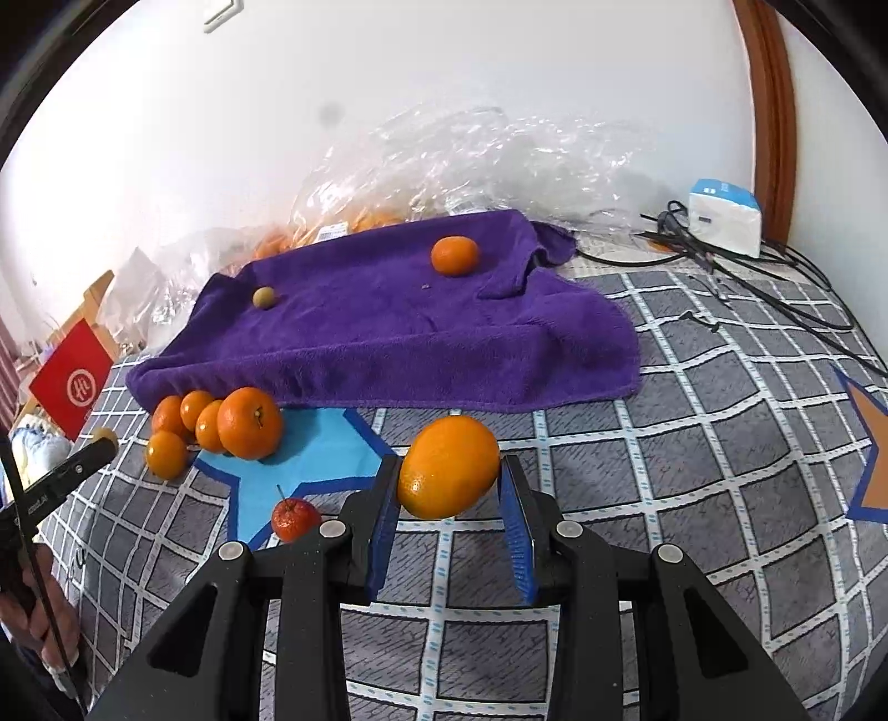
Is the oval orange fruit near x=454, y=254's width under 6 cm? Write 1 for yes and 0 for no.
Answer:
1
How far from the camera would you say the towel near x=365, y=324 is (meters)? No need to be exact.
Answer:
about 0.25 m
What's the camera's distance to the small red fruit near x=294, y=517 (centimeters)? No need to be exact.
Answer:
about 13 cm
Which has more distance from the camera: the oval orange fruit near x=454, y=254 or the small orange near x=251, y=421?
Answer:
the oval orange fruit
